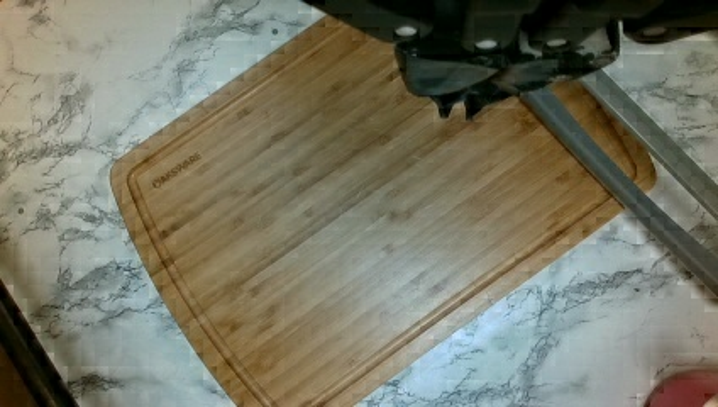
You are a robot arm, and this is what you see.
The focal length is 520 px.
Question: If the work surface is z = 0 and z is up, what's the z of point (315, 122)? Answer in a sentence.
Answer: Its height is 1.7 cm.

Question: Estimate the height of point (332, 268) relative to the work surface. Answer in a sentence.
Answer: It's 1.6 cm up.

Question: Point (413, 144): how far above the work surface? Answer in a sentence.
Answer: It's 1.8 cm up.

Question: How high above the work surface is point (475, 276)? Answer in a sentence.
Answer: It's 1.7 cm up.

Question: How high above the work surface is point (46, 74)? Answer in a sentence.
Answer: It's 0.0 cm up.

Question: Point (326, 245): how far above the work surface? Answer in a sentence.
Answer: Its height is 1.6 cm.

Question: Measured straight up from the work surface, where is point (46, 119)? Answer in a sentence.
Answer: It's 0.0 cm up.

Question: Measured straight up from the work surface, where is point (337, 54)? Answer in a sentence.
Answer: It's 1.7 cm up.

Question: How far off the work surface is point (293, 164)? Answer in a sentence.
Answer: Its height is 1.6 cm.

